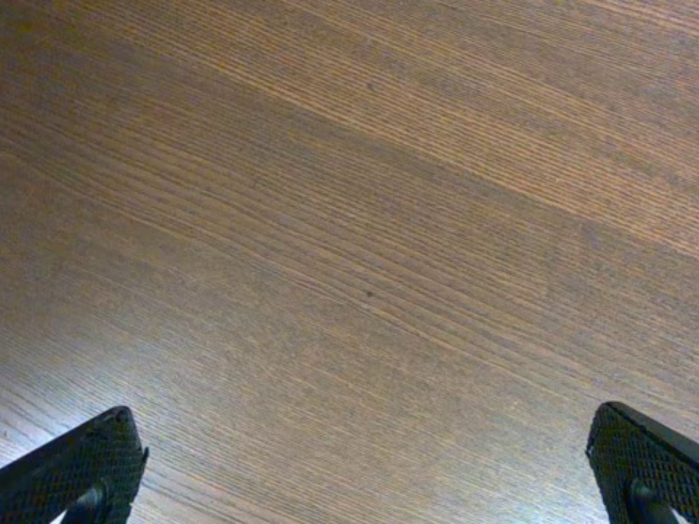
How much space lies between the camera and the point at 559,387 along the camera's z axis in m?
0.280

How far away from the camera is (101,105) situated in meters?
0.320

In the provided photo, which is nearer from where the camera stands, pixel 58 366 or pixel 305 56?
pixel 305 56

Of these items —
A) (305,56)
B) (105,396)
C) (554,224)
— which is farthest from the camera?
(105,396)

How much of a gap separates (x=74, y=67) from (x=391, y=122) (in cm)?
21.6

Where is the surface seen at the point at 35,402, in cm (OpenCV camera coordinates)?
(-21.3, 9.6, 32.9)

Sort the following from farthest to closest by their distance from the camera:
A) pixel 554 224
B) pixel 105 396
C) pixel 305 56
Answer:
pixel 105 396 > pixel 305 56 > pixel 554 224

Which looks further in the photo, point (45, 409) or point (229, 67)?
point (45, 409)

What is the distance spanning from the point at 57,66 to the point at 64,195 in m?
0.087

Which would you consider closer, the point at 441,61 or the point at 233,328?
the point at 441,61

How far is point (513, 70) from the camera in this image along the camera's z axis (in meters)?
0.282

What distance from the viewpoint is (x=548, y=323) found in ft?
0.920

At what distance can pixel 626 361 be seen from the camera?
0.274 m

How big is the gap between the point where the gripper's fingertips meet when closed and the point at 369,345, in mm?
202

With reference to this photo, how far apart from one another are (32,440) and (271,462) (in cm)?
16.8

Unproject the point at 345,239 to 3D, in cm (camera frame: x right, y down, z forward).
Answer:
(-0.2, -1.4, 29.8)

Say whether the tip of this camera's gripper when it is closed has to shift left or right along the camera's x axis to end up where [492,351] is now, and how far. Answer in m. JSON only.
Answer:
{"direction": "right", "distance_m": 0.084}

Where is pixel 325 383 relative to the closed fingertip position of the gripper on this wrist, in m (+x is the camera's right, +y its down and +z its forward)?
(-0.018, 0.043, 0.205)

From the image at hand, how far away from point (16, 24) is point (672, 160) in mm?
433

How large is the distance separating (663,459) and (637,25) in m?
0.291

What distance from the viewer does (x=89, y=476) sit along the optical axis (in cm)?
8.0

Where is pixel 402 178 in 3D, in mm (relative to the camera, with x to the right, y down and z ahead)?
(33, -52, 292)

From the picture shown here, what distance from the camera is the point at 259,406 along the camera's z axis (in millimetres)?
306

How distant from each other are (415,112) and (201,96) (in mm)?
139

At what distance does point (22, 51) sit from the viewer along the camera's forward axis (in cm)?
32.8

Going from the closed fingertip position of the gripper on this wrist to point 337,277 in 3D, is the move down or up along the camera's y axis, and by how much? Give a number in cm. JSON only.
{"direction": "up", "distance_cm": 2.4}

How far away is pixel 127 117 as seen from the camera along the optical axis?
31.8cm
